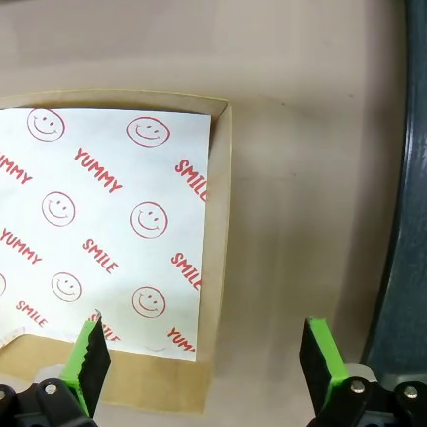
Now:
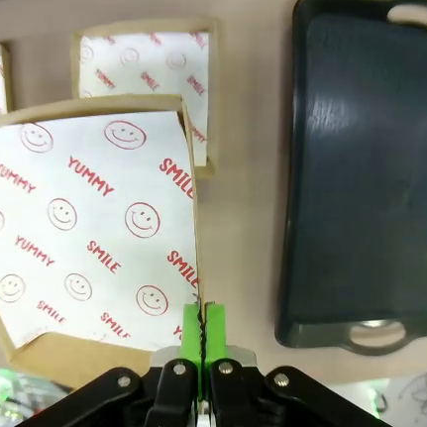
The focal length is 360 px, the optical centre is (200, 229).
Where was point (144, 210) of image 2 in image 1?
moved
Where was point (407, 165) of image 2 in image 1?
out of view
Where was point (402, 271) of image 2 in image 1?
out of view
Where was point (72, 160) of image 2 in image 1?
moved
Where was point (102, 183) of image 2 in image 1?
moved
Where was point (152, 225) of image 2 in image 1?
moved
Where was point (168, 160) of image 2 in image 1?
moved
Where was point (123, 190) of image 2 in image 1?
moved
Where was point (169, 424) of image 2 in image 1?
on the gripper
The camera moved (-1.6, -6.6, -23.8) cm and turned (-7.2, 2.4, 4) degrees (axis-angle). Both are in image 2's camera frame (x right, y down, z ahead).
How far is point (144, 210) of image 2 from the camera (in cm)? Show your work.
Same point in image 1: it moved, so can't triangulate
Depth ≈ 14.7 cm
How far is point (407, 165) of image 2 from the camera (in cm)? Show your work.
Same point in image 1: out of view, so can't triangulate
Depth ≈ 33.6 cm
